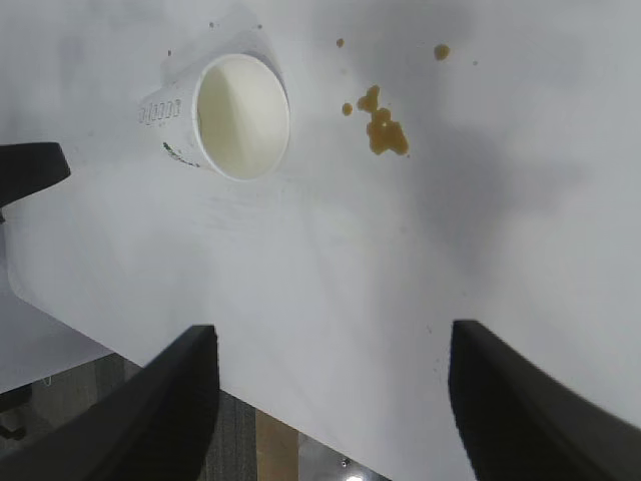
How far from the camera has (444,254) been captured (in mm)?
323

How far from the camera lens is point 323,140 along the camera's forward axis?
0.370 meters

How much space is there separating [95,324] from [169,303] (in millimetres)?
129

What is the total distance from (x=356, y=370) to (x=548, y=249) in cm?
15.8

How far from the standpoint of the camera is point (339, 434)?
0.381m

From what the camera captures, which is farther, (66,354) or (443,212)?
(66,354)

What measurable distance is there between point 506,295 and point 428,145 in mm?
102

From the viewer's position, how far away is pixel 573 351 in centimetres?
28.5

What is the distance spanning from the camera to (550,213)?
28.6cm

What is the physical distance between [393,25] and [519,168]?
0.123m

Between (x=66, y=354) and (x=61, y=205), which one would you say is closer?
(x=61, y=205)

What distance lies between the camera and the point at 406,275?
339 mm

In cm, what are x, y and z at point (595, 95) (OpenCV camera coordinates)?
(14.1, -6.9, 26.9)

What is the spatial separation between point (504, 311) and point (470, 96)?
12.9cm

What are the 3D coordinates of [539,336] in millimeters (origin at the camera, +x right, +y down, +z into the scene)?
(122, 61, 294)

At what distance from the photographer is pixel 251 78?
0.388 meters

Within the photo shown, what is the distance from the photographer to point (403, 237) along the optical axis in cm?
33.9

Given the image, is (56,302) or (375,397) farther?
(56,302)

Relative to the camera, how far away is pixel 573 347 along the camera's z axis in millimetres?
285

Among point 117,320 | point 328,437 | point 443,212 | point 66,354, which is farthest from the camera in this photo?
point 66,354

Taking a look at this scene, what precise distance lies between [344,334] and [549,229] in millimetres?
158

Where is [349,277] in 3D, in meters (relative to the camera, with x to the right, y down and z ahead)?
(0.018, 0.034, 0.365)

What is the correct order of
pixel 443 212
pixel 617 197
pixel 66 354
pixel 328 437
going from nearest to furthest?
pixel 617 197 → pixel 443 212 → pixel 328 437 → pixel 66 354
